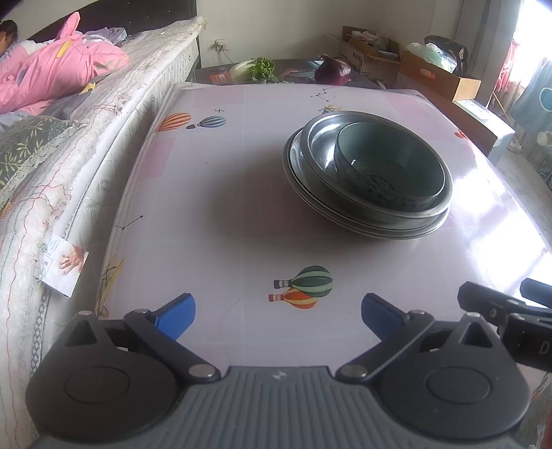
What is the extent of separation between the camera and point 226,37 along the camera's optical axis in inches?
54.46

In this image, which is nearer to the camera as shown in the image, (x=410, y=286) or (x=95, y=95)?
(x=410, y=286)

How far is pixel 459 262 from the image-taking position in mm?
237

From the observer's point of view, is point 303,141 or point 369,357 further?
point 303,141

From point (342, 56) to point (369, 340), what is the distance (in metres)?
2.03

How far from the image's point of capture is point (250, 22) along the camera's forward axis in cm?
132.4

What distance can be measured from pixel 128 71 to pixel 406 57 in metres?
1.09

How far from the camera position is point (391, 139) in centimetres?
25.7

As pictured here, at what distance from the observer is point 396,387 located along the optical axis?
5.0 cm

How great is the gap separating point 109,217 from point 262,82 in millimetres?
450

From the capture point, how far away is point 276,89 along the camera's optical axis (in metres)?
0.47

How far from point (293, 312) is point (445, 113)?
1104 mm

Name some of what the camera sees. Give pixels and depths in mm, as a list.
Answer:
- pink table (224, 193): 282 mm
- mattress (69, 155): 246 mm
- metal bowl (319, 142): 259 mm
- teal ceramic bowl (390, 166): 266 mm

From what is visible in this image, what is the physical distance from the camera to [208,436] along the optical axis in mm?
39

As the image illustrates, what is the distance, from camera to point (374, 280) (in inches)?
8.82

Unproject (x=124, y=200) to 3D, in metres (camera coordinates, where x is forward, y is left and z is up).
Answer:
(0.290, 0.200, 0.046)

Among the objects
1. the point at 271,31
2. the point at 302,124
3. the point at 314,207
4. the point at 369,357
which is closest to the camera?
the point at 369,357

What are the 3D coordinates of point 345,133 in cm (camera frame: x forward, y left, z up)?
(24.2, -6.9, 10.5)
